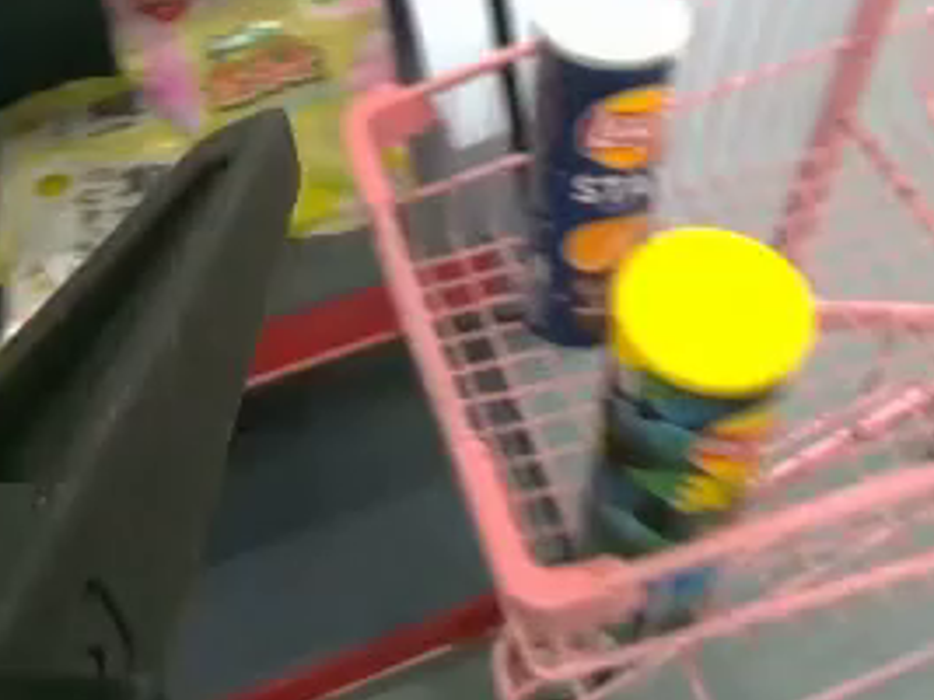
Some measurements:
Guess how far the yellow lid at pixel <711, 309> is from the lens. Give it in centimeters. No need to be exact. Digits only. 38
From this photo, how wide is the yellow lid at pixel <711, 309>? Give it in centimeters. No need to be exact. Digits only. 7
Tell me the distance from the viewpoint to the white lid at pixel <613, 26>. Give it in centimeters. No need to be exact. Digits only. 51
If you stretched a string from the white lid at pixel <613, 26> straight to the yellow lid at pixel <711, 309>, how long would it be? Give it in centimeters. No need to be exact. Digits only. 17
